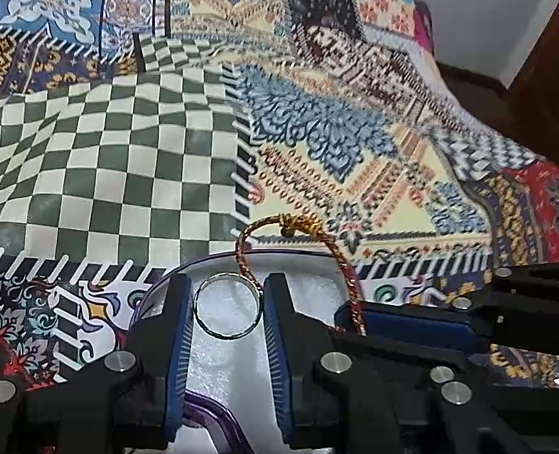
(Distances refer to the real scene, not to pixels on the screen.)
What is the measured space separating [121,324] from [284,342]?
0.093 meters

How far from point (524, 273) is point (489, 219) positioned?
0.127m

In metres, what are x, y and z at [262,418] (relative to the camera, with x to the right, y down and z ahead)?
(-0.004, 0.068, 0.128)

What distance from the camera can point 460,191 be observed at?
0.915 feet

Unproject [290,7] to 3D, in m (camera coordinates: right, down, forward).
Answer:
(0.023, -0.316, 0.514)

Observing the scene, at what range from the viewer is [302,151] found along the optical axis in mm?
230

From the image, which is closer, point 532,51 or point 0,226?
point 0,226

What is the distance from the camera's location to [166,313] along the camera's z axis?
99 millimetres

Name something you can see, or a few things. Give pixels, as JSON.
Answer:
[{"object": "clear tray", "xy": [226, 371]}, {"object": "thin silver ring", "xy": [227, 305]}]

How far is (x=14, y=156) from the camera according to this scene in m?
0.179

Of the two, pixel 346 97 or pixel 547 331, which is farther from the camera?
pixel 346 97

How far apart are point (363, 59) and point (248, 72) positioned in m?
0.338

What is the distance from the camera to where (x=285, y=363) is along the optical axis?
0.282ft

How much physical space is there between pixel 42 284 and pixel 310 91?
0.240 meters

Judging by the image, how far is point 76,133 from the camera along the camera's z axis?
180mm

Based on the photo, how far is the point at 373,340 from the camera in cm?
12.7

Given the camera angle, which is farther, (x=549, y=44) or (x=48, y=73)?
(x=549, y=44)

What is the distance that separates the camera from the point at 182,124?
20.0cm
